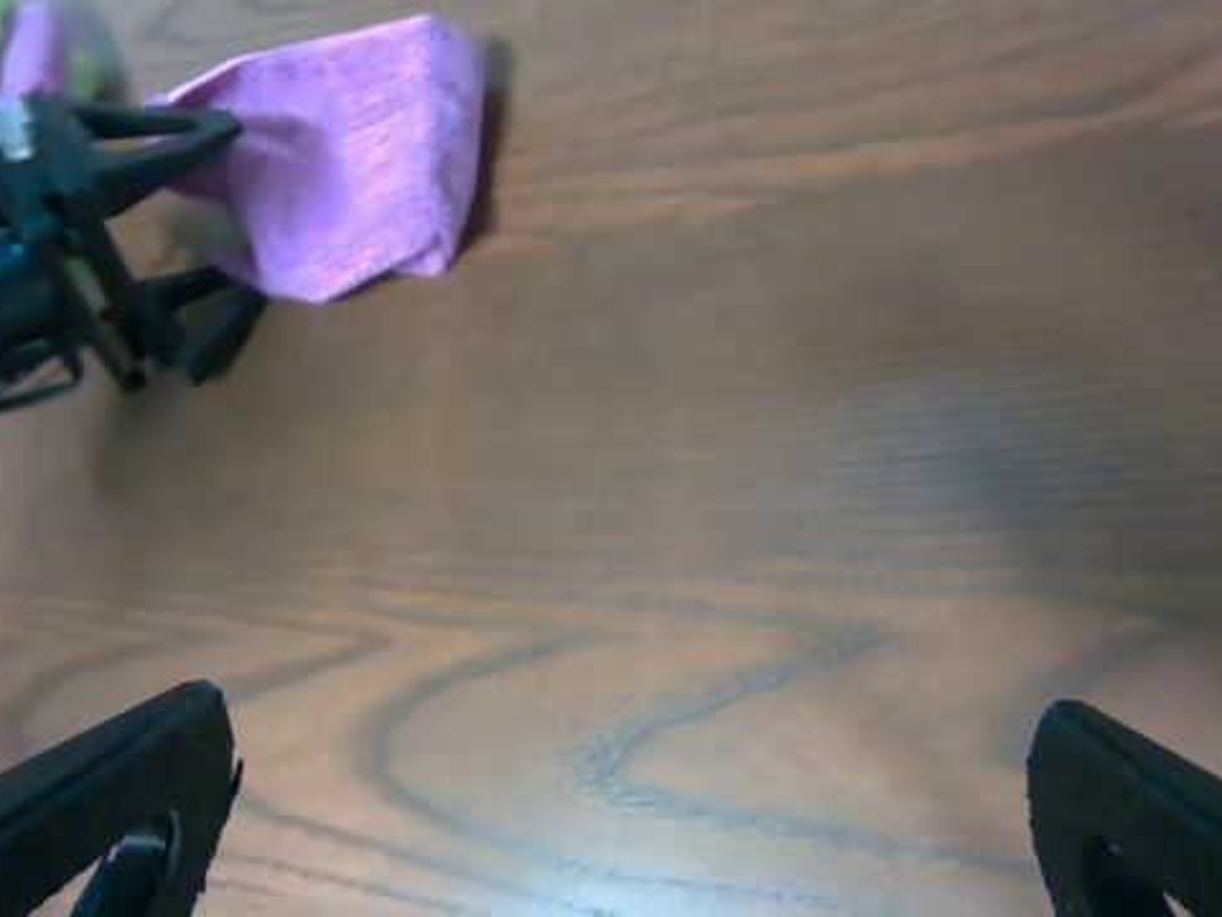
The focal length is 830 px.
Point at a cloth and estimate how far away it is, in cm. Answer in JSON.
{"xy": [342, 179], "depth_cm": 39.1}
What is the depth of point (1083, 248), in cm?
29.1
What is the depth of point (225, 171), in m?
0.391
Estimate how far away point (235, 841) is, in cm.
32.5
